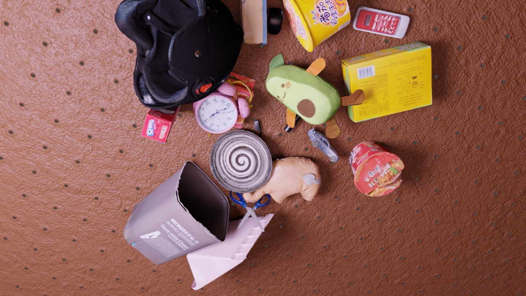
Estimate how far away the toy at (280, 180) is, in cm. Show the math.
Opposite edges: (242, 194), (319, 188)
True size: about 21.9 cm
Apparent size = sqrt((319 - 242)^2 + (194 - 188)^2) = 77 px
Focal length: about 380 px
Depth = focal length * true size / apparent size = 380 * 21.9 / 77 = 108.1 cm
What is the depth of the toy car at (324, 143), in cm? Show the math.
Opposite edges: (307, 131), (338, 158)
True size: about 11.3 cm
Apparent size = sqrt((338 - 307)^2 + (158 - 131)^2) = 41 px
Depth = focal length * true size / apparent size = 380 * 11.3 / 41 = 104.7 cm
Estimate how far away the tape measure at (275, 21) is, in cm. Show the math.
Opposite edges: (275, 7), (273, 34)
True size: about 6.3 cm
Apparent size = sqrt((275 - 273)^2 + (34 - 7)^2) = 27 px
Depth = focal length * true size / apparent size = 380 * 6.3 / 27 = 88.7 cm
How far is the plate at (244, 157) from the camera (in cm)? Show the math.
Opposite edges: (241, 129), (241, 193)
True size: about 17.6 cm
Apparent size = 193 - 129 = 64 px
Depth = focal length * true size / apparent size = 380 * 17.6 / 64 = 104.5 cm
